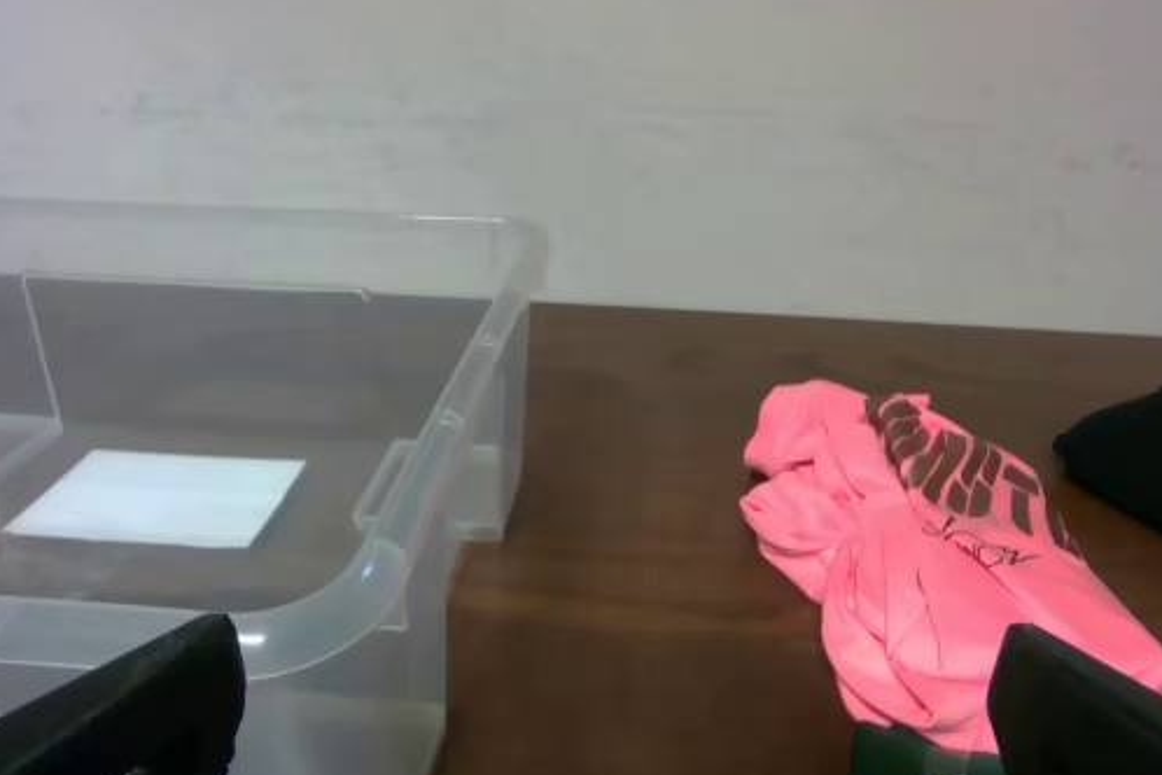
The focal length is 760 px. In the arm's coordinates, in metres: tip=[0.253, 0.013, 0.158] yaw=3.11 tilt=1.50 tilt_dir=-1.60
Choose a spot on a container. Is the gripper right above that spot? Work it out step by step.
Container: pixel (274, 337)
Where the gripper would land: below the image
Error right in the image ≈ -0.187 m
Error up in the image ≈ 0.302 m
Image right, in the arm's axes = (cos(yaw), sin(yaw)) = (cos(3.11), sin(3.11)) = (-1.000, 0.032)
Image up, in the arm's axes = (-sin(yaw), cos(yaw)) = (-0.032, -1.000)
Move = error right × image right + error up × image up = -0.187 × (-1.000, 0.032) + 0.302 × (-0.032, -1.000) = (0.177, -0.308) m
New position = tip + move = (0.253, 0.013) + (0.177, -0.308) = (0.430, -0.295) m
Distance to move = √(0.177² + (-0.308)²) = 0.355 m
Lined up (within 0.02 m)? 0.355 ≥ 0.02, so no
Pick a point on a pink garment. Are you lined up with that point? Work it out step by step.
Pink garment: pixel (899, 514)
Where the gripper would land: below the image
Error right in the image ≈ 0.119 m
Error up in the image ≈ 0.200 m
Image right, in the arm's axes = (cos(yaw), sin(yaw)) = (cos(3.11), sin(3.11)) = (-1.000, 0.032)
Image up, in the arm's axes = (-sin(yaw), cos(yaw)) = (-0.032, -1.000)
Move = error right × image right + error up × image up = 0.119 × (-1.000, 0.032) + 0.200 × (-0.032, -1.000) = (-0.125, -0.196) m
New position = tip + move = (0.253, 0.013) + (-0.125, -0.196) = (0.128, -0.183) m
Distance to move = √((-0.125)² + (-0.196)²) = 0.232 m
Lined up (within 0.02 m)? 0.232 ≥ 0.02, so no
